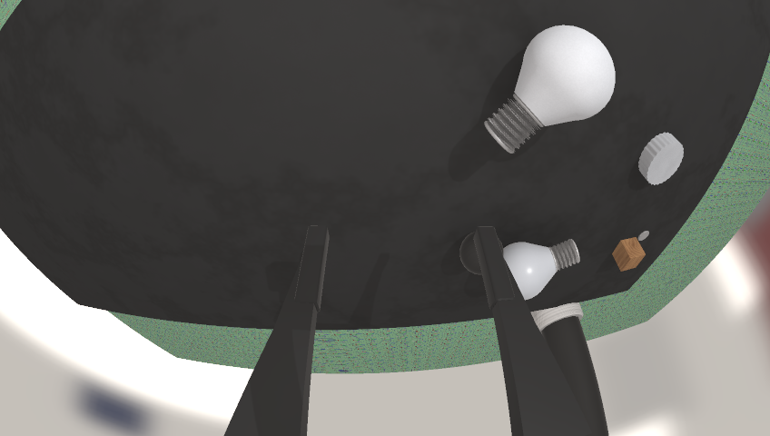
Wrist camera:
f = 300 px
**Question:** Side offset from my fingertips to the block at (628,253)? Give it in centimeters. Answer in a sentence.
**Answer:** The horizontal offset in the image from the tool tip to the block at (628,253) is 28.8 centimeters right.

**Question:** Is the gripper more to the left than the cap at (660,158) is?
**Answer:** Yep

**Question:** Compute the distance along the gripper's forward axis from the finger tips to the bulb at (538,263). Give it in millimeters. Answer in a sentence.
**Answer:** The along-axis distance from the fingertips to the bulb at (538,263) works out to 56 millimeters.

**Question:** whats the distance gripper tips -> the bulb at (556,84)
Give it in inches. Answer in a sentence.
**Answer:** Right now, the bulb at (556,84) is 4.0 inches from the gripper tips.

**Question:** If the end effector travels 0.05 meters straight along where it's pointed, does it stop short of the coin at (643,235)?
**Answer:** Yep

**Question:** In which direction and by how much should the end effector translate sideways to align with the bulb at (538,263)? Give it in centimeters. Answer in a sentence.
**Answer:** Measured left/right from the fingertips, the bulb at (538,263) sits 13.0 centimeters right.

